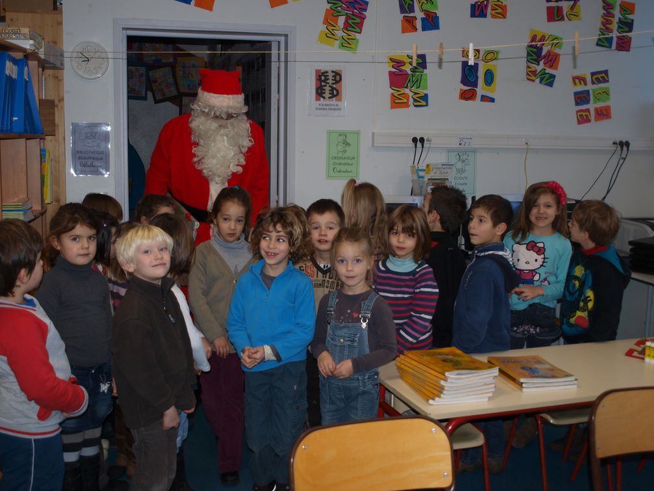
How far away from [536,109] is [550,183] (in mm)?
1639

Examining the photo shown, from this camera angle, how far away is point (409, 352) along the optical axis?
2.32 metres

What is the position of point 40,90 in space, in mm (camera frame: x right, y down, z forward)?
(-1647, -890, 3523)

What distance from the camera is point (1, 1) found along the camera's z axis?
12.7ft

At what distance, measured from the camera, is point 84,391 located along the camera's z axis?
2.07m

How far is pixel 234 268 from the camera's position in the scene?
8.91ft

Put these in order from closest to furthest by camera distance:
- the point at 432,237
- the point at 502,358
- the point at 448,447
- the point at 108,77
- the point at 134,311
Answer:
the point at 448,447 → the point at 134,311 → the point at 502,358 → the point at 432,237 → the point at 108,77

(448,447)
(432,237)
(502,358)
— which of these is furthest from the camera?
(432,237)

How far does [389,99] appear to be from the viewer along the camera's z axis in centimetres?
435

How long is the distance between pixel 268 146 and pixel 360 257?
98.9 inches

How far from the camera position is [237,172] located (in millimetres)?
3654

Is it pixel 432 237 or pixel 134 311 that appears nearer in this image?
pixel 134 311

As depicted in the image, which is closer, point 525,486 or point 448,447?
point 448,447

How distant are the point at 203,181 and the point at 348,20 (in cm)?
158

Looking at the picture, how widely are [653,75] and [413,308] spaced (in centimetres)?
358

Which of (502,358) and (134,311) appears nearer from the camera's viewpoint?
(134,311)

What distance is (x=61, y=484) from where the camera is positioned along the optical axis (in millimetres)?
2094

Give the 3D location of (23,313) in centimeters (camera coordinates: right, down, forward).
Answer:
(-94, 21, 191)

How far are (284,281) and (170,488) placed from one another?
3.01 ft

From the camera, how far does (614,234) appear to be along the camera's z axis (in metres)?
3.01

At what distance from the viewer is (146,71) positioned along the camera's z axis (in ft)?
21.0

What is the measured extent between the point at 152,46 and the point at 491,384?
5395mm

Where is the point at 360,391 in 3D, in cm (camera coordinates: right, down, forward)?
(13, 56, 234)
